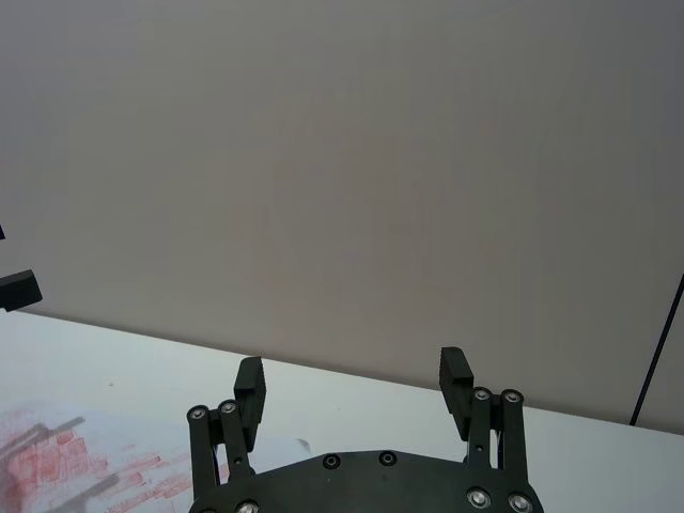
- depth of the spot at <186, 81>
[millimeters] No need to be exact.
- Somewhere near 375 millimeters.
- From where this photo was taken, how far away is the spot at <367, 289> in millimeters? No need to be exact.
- Somewhere near 412 millimeters.
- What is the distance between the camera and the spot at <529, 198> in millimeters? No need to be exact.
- It's about 342 millimeters away.
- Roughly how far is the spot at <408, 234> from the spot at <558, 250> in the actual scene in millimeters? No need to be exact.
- That's roughly 126 millimeters.
